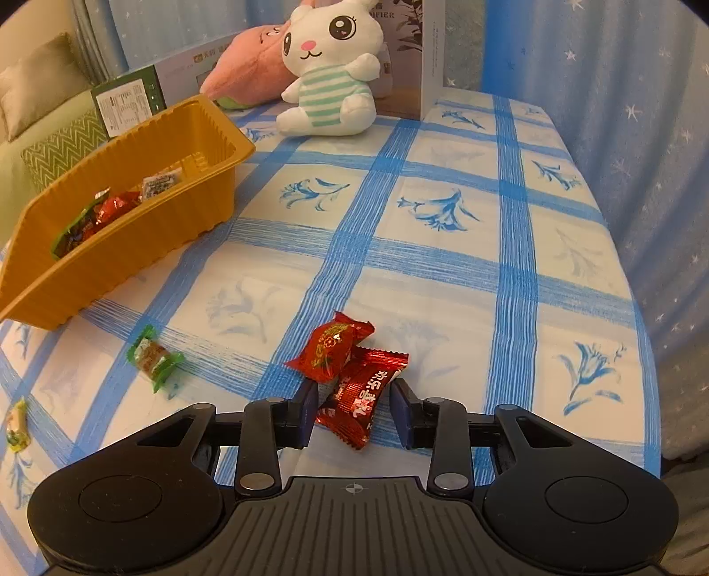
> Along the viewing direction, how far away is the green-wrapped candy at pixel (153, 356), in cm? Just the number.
17.7
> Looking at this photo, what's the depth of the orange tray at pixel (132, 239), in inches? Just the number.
8.0
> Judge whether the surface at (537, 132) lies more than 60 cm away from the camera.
nope
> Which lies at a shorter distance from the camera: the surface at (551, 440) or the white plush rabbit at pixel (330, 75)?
surface at (551, 440)
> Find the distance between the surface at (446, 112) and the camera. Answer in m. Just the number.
0.382
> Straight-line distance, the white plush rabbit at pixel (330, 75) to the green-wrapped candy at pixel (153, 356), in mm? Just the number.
300
